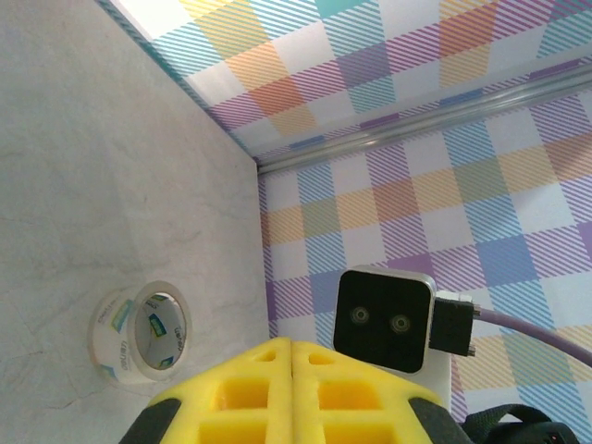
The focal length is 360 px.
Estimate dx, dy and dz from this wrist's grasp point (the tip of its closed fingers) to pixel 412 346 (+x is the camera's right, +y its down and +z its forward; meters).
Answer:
(0.052, 0.018, 0.064)

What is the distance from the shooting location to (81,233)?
0.366 m

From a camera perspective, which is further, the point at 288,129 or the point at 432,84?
the point at 288,129

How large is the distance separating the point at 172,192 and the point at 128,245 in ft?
0.425

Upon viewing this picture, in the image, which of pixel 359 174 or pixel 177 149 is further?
pixel 359 174

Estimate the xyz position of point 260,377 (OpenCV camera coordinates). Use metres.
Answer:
(-0.006, 0.030, 0.071)

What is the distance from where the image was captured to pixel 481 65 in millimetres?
697

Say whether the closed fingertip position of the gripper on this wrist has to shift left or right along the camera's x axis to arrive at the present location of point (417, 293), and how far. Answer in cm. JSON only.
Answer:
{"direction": "right", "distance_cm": 5.4}

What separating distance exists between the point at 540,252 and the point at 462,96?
359mm

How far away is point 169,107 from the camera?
572 millimetres

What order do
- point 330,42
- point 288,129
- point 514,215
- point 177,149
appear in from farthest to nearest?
point 288,129 > point 514,215 > point 330,42 > point 177,149

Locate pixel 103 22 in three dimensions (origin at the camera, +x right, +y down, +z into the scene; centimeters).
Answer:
(-24.3, -26.0, 46.6)

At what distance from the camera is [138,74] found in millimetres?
512

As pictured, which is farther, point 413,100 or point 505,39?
point 413,100

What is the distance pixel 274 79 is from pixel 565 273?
2.107ft

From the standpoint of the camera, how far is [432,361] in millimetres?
154

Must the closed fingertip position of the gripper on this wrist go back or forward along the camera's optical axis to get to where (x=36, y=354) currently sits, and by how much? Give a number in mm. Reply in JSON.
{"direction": "forward", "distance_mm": 205}

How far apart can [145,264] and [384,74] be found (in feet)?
1.806

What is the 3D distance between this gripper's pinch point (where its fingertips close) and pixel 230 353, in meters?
0.527

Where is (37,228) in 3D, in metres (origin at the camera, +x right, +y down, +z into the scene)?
(-0.227, 0.005, 0.322)

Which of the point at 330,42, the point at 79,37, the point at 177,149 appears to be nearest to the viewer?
the point at 79,37

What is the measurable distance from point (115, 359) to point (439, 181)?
700 mm

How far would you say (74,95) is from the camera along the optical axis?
0.394 metres

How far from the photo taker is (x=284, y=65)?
646mm

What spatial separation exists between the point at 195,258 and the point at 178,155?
0.162 meters

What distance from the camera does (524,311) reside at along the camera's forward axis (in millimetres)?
661

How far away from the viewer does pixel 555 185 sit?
0.705 metres
